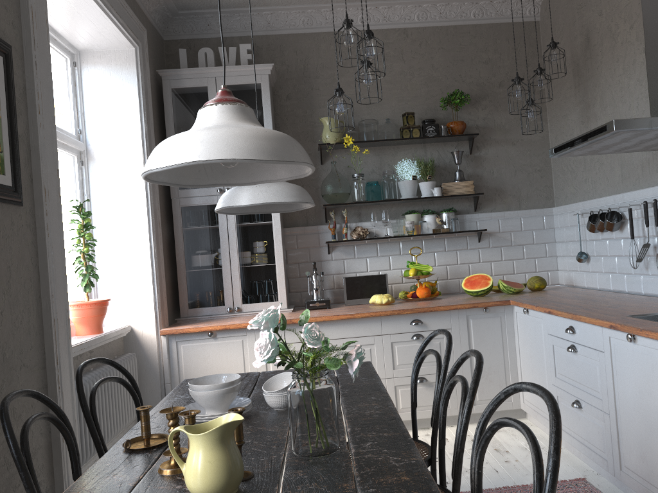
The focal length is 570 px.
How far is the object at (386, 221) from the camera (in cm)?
461.1
